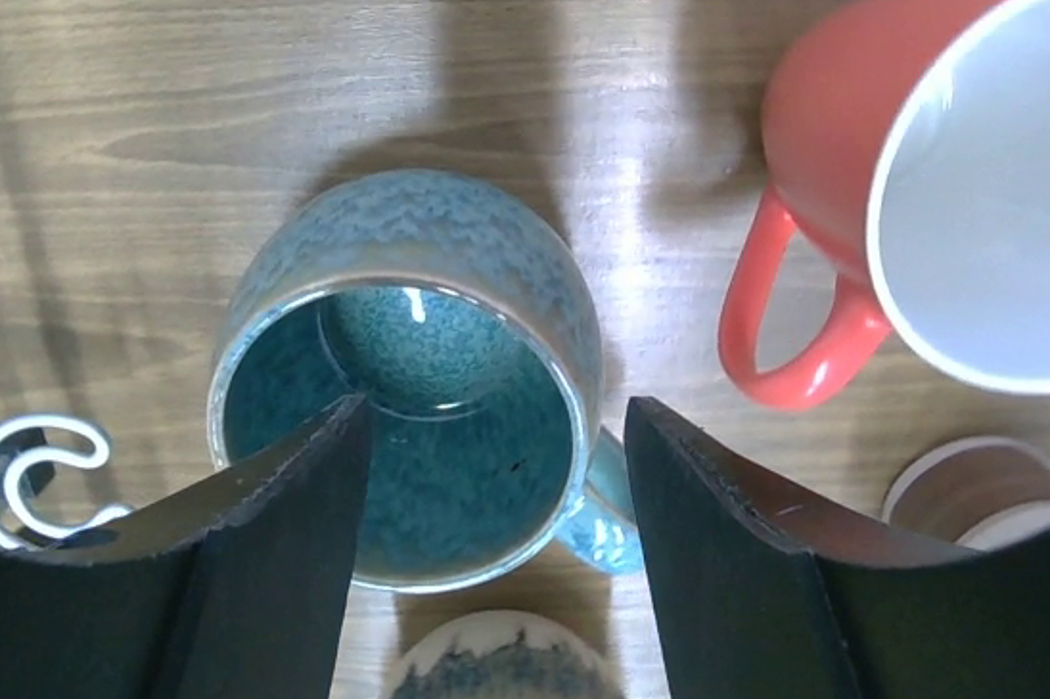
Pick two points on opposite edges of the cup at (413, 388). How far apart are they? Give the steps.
True size ≈ 11.1 cm
Edges: (391, 171), (434, 590)
Size in pixels = sqrt((434 - 391)^2 + (590 - 171)^2) = 421 px
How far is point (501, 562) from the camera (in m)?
0.197
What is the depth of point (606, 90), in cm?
22.6
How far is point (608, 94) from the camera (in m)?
0.226
